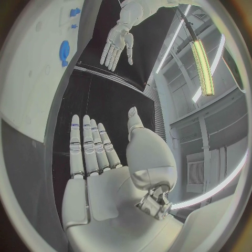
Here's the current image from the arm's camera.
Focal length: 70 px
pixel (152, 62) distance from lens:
0.88 m.
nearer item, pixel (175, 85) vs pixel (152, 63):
Pixel (152, 63).
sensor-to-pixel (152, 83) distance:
1.61 m.
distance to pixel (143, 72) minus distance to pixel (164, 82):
-1.10 m.
